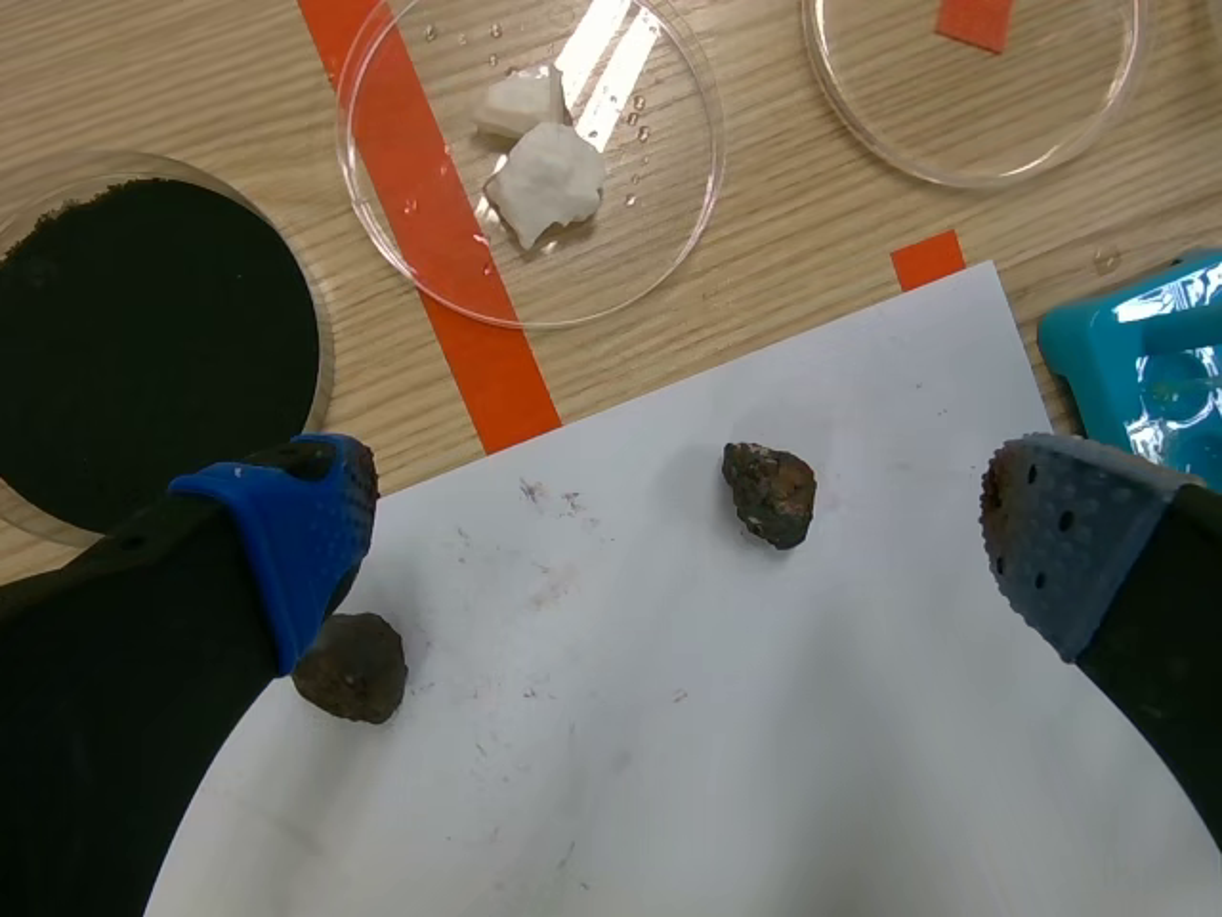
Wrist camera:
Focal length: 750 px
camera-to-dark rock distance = 173 mm.
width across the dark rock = 20 mm.
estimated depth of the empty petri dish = 199 mm.
